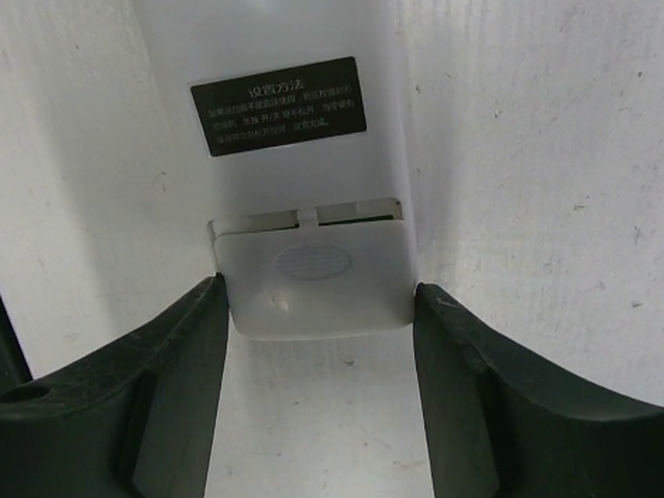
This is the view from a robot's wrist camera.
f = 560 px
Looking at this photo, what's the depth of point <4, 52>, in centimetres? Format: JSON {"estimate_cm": 13.5}
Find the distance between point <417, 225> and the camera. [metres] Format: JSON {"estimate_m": 0.155}
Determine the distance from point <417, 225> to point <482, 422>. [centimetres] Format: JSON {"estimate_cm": 7.8}
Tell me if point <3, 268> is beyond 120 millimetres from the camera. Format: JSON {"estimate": true}
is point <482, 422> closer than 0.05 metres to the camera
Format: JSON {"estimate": false}
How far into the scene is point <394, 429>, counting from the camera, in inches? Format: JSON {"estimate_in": 7.6}
